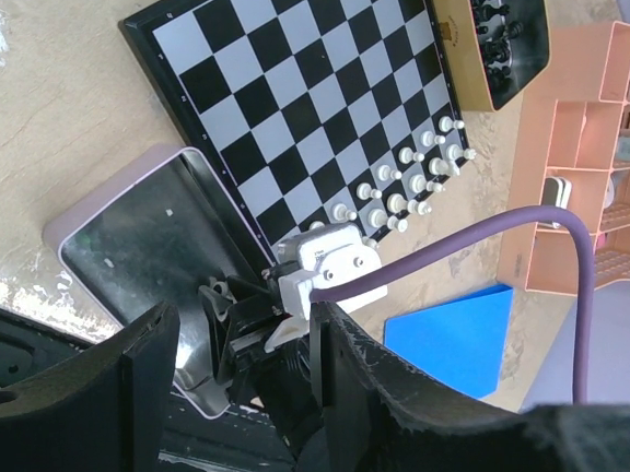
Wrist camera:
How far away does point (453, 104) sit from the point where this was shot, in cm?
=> 50.6
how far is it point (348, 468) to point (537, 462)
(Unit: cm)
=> 6.4
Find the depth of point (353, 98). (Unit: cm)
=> 42.2
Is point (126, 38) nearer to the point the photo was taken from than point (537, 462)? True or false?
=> False.
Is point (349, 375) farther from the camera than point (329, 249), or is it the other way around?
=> point (329, 249)
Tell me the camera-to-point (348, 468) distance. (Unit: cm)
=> 9.2
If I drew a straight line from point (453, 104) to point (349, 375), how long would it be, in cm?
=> 46.5
